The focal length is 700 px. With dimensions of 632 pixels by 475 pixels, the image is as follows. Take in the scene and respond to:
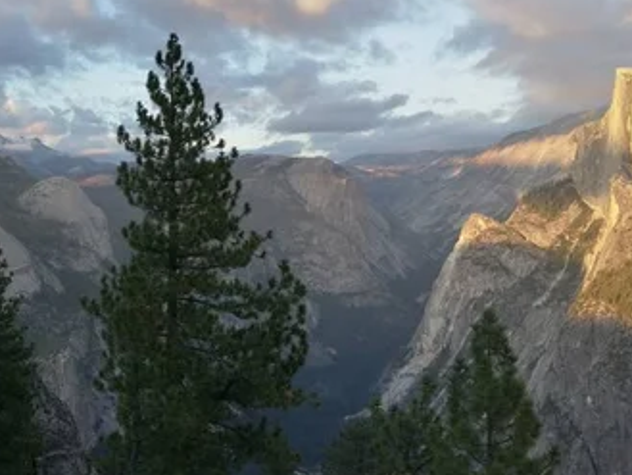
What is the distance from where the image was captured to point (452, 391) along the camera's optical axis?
36.4 m

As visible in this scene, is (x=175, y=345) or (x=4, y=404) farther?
(x=4, y=404)

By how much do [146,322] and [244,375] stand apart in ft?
11.7

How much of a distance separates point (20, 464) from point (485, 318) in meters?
22.3

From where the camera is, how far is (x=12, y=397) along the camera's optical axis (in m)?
30.4

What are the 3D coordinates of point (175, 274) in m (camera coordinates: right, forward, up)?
(-4.64, 22.88, -1.20)

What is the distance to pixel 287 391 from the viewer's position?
2291cm

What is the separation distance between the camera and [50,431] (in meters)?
41.1

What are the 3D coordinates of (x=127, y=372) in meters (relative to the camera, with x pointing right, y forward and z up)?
(-6.21, 22.85, -4.41)

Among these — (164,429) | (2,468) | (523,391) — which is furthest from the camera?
(523,391)

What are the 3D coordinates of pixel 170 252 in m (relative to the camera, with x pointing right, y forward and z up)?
(-4.83, 22.81, -0.51)

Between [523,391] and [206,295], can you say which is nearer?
[206,295]

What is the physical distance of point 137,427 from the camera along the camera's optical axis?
23.1 m

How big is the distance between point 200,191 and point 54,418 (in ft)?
86.6

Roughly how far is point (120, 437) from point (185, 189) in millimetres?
9042

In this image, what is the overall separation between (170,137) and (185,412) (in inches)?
353

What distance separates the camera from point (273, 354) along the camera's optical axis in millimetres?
22753

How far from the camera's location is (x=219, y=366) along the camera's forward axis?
23085mm

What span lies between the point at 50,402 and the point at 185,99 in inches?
1135

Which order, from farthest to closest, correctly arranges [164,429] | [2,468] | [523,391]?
[523,391] > [2,468] > [164,429]

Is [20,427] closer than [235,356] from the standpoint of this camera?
No

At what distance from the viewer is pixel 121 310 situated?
22248 millimetres

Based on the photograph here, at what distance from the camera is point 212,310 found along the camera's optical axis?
2460 cm
